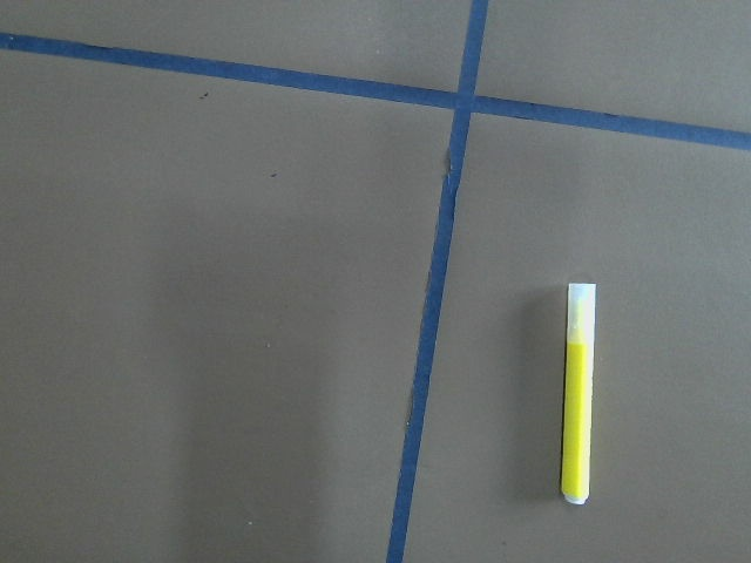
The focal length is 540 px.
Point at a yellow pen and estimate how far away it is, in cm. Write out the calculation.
Position in the image: (580, 331)
Endpoints: (574, 503), (582, 284)
Apparent span = √((582 − 574)² + (503 − 284)²) = 219 px
Physical span ≈ 13.4 cm
Depth = focal length × physical span / apparent span = 540 × 13.4 / 219 = 33.0 cm
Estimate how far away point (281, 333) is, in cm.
34.0
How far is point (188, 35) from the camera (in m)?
0.34
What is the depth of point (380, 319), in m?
0.34
